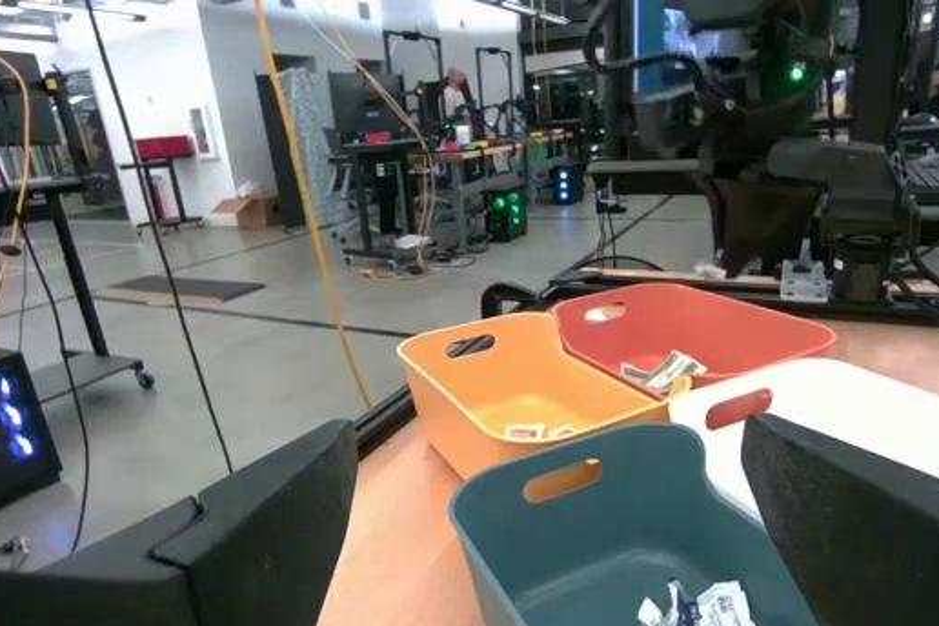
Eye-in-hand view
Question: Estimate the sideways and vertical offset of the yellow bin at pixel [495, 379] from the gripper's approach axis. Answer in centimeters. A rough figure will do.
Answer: left by 1 cm / down by 17 cm

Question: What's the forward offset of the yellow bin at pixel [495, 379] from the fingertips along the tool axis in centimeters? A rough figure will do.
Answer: 39 cm

